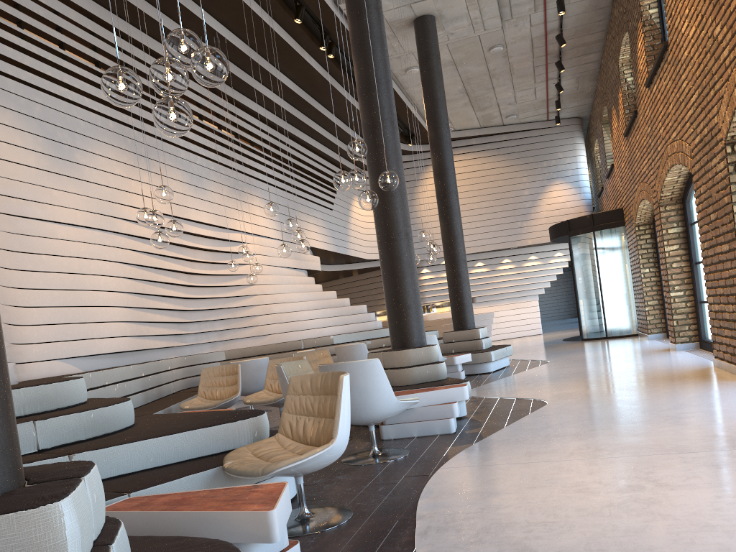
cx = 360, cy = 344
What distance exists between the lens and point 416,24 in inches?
419

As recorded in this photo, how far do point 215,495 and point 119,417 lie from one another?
4.77 ft

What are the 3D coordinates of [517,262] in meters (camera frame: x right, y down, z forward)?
(4.82, -2.51, 19.43)

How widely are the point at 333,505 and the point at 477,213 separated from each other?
52.5ft

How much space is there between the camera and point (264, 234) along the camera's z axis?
1161cm

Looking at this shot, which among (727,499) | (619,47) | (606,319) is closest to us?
(727,499)

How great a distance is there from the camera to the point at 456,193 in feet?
35.1

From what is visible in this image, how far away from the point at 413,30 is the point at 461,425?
27.0 ft

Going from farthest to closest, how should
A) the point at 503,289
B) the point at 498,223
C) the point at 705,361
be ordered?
the point at 503,289 → the point at 498,223 → the point at 705,361

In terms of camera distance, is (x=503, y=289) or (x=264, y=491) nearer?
(x=264, y=491)

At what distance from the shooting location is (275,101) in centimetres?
1194

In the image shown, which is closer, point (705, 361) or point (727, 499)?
point (727, 499)

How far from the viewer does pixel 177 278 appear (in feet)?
30.5

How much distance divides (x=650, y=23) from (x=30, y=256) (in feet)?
28.5

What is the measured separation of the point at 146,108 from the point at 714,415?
7736 millimetres

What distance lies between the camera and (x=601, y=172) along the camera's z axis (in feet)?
60.9

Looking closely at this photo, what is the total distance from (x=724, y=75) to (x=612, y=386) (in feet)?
10.2

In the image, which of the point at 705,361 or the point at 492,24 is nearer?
the point at 705,361

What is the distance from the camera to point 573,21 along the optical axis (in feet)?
39.1

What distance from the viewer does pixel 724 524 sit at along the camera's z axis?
256cm

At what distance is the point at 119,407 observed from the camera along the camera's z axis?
388cm

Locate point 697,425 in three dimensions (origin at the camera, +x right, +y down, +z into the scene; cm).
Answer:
(233, 56, 438)

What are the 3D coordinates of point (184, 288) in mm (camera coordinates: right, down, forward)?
(-2699, -857, 9704)
